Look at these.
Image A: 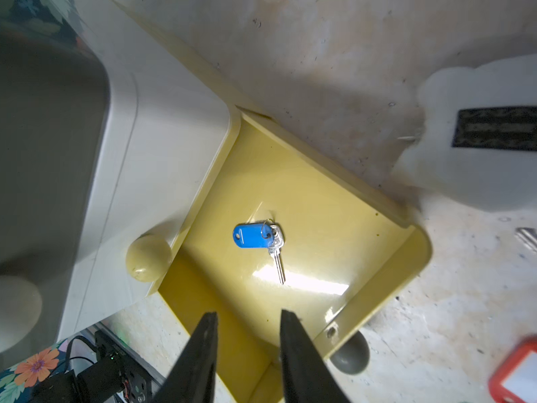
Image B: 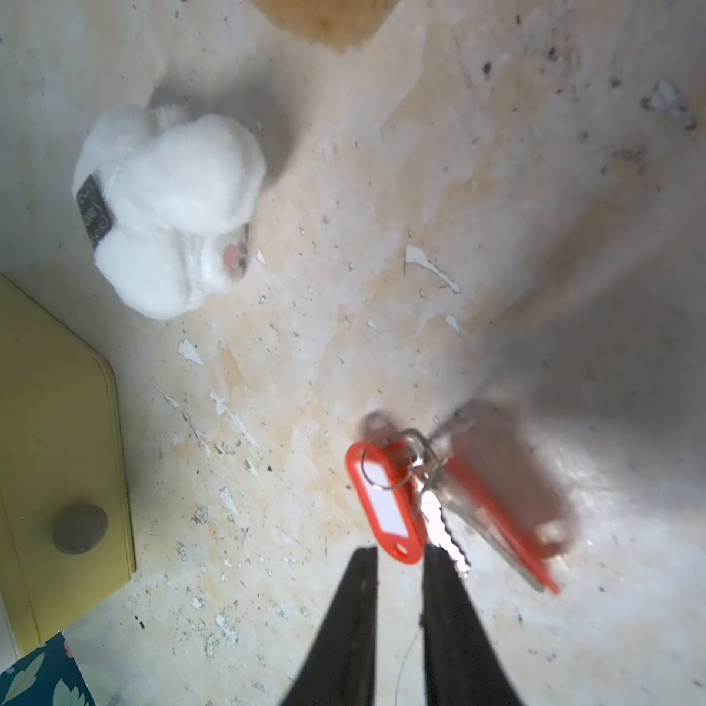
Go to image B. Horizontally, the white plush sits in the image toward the left.
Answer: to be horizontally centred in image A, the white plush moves left.
